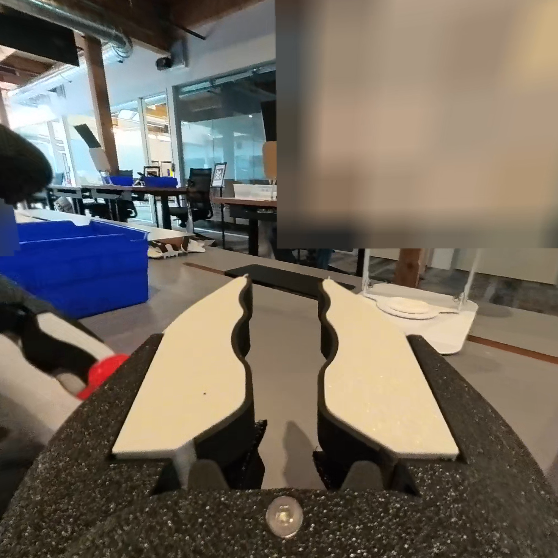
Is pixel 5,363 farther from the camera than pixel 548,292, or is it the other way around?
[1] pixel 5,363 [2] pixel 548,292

2

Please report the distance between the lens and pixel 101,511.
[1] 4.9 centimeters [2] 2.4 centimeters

1

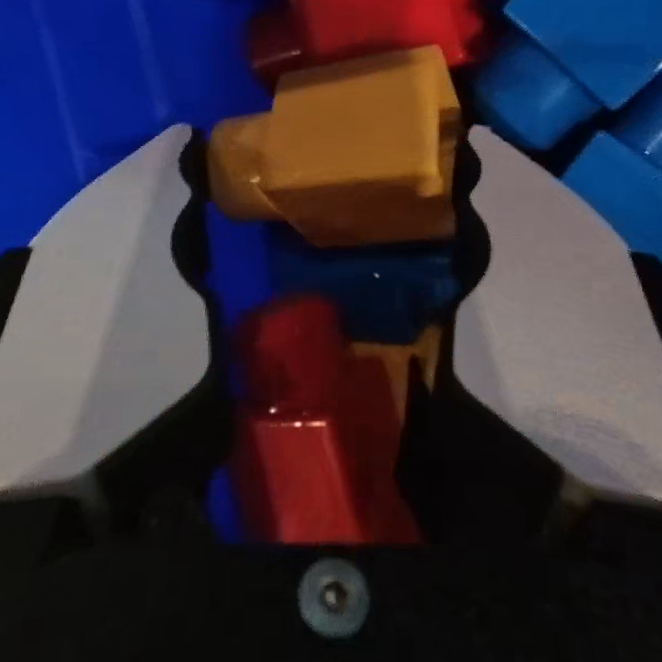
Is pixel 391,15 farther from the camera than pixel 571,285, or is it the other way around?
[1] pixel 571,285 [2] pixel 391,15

2

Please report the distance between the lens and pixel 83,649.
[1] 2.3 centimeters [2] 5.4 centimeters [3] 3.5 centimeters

2

